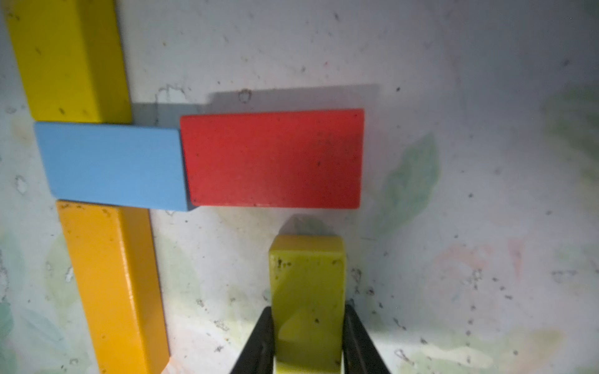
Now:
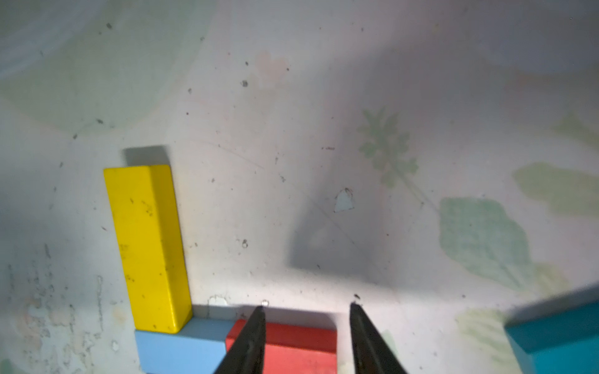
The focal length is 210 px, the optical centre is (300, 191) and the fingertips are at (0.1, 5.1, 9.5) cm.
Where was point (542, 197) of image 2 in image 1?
out of view
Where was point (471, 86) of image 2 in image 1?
out of view
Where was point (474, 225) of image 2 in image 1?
out of view
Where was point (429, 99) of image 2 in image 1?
out of view
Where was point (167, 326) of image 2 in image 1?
[82, 110]
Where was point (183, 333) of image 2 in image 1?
[111, 127]
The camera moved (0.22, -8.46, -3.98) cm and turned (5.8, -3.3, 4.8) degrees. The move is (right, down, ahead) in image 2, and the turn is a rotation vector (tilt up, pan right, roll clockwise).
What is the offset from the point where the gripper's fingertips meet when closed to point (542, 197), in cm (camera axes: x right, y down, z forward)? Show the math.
Match in image 1: out of view, so can't triangulate
Depth by eye ≈ 9.0 cm
Right of the camera = (x - centre x) · depth / focal length = (542 - 300) · 9.0 / 210 = 10.4 cm
Down from the camera = (y - centre y) · depth / focal length = (197 - 191) · 9.0 / 210 = 0.3 cm
From the fingertips = (right, down, depth) - fingertips = (10.4, 0.3, 9.0) - (0.1, 5.1, 9.5) = (10.3, -4.8, -0.5) cm
Between the fingers? no
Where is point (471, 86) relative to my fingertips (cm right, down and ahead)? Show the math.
Match in image 1: out of view, so can't triangulate
Depth by eye ≈ 8.9 cm
Right of the camera ≈ 7.2 cm
Down from the camera ≈ -4.2 cm
From the fingertips = (right, down, depth) - fingertips = (7.2, -4.2, 8.9) - (0.1, 5.1, 9.5) = (7.1, -9.3, -0.6) cm
Between the fingers? no
